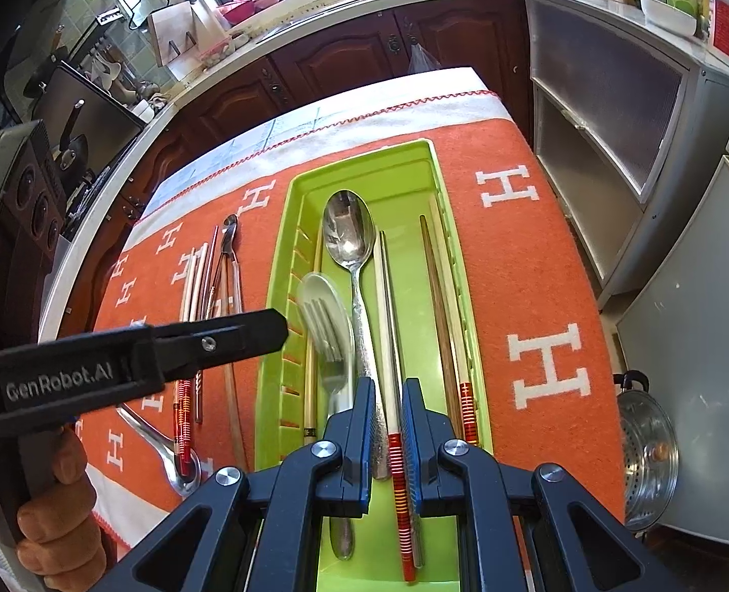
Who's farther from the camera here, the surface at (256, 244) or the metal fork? The surface at (256, 244).
